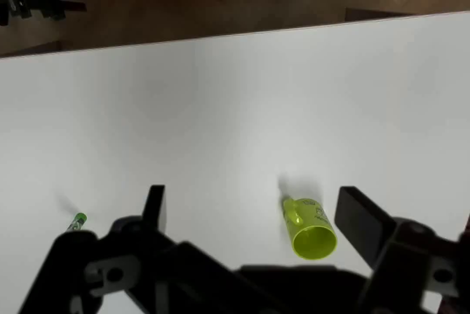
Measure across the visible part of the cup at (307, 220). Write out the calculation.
Real size ≈ 12.2 cm
Opposite edges: (302, 198), (318, 258)
Size in pixels = sqrt((318 - 302)^2 + (258 - 198)^2) = 62 px
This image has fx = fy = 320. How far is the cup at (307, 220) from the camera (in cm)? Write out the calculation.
Distance from the camera = focal length * real size / size in pixels = 320 * 12.2 / 62 = 63.0 cm
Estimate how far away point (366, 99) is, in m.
0.582
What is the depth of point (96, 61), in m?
0.592
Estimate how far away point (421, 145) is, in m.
0.615
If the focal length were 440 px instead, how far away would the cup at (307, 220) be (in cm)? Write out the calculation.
Distance from the camera = focal length * real size / size in pixels = 440 * 12.2 / 62 = 86.6 cm
